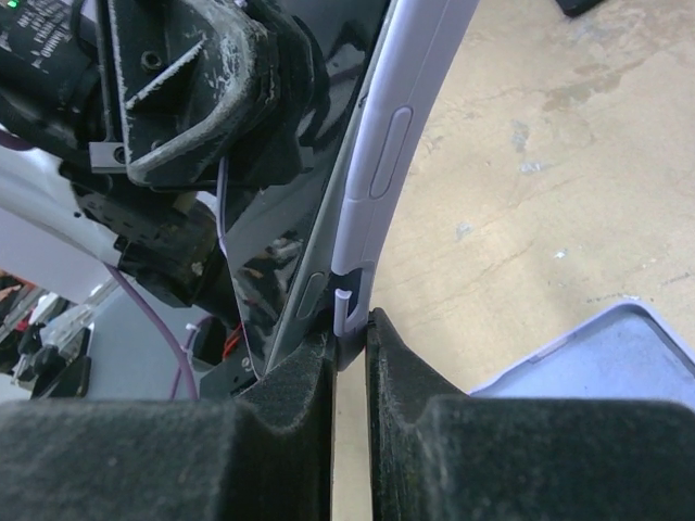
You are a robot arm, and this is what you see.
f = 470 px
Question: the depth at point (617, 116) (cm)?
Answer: about 32.8 centimeters

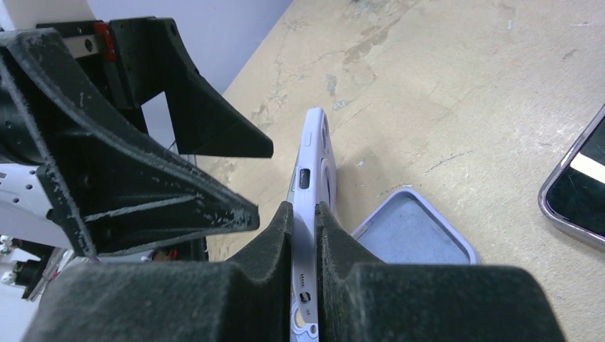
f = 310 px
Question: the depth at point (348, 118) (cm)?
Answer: about 31.1 centimeters

